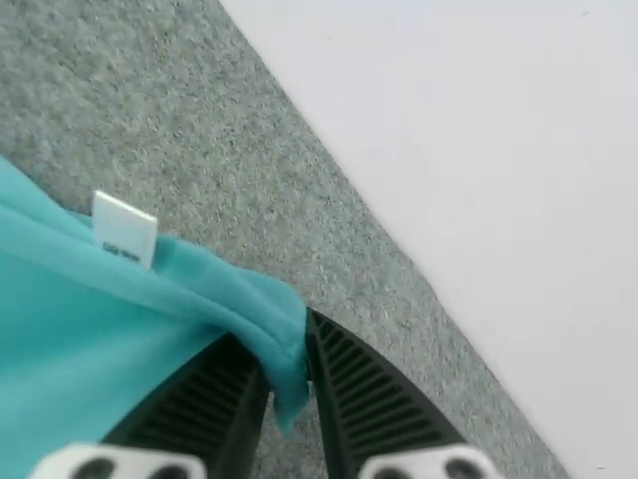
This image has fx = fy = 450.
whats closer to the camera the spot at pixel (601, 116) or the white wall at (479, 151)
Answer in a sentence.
The spot at pixel (601, 116) is closer to the camera.
